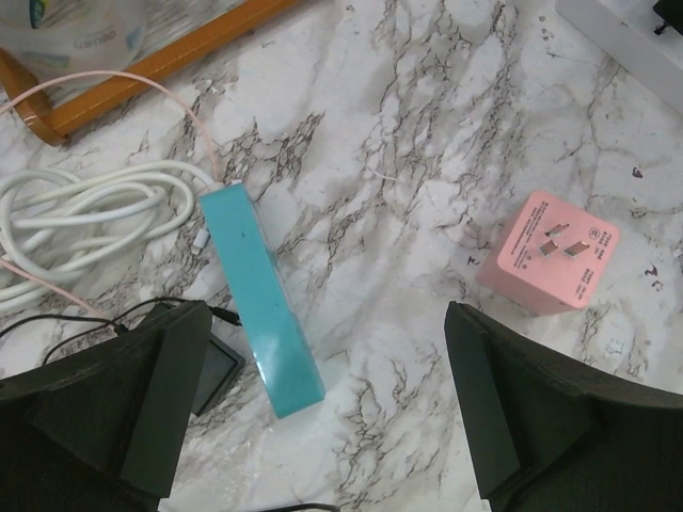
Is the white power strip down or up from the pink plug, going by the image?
up
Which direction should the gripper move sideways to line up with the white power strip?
right
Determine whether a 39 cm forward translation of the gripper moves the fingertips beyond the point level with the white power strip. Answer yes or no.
yes
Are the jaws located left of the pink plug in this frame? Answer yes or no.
yes
